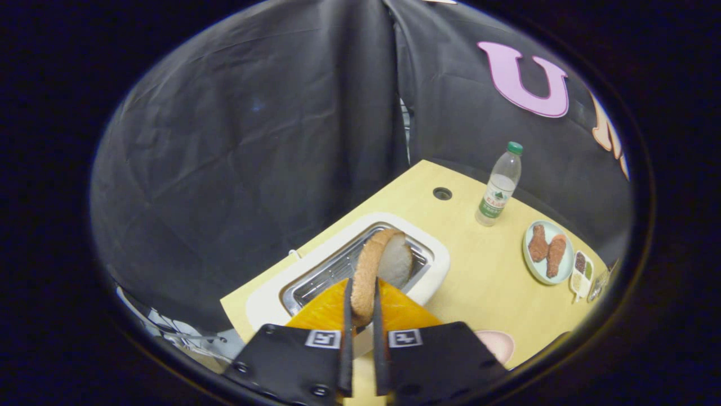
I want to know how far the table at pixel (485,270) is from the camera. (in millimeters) 280 mm
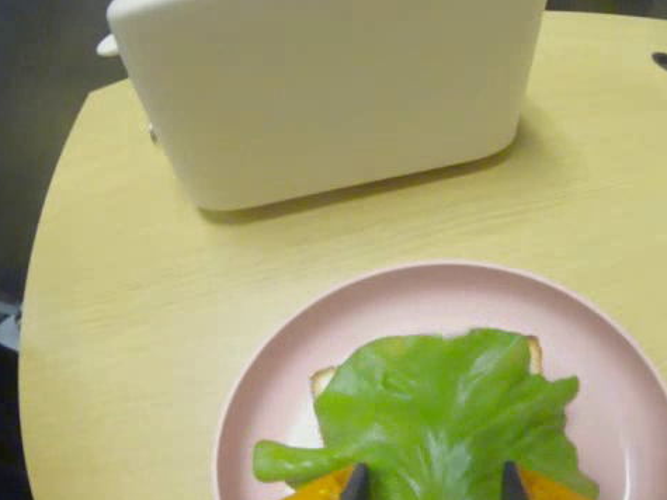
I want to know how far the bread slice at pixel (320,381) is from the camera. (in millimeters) 184 mm
